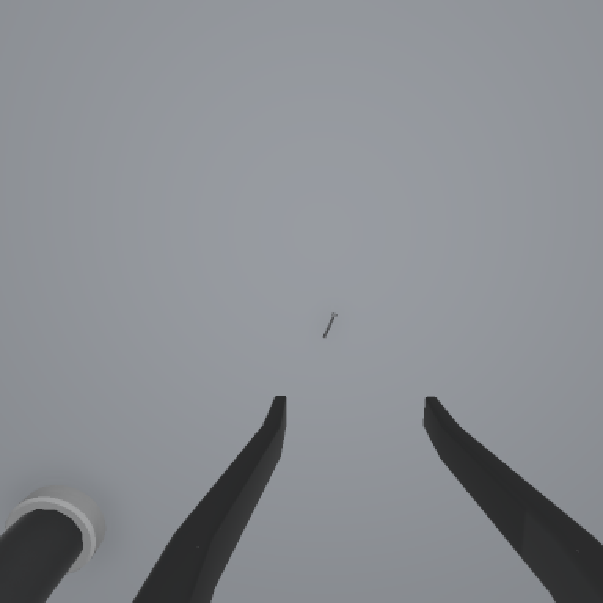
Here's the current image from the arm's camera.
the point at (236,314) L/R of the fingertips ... Left
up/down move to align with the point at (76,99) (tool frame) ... 0.19 meters up
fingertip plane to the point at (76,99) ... 0.17 meters
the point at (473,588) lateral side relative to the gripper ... Right
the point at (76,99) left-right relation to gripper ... Left
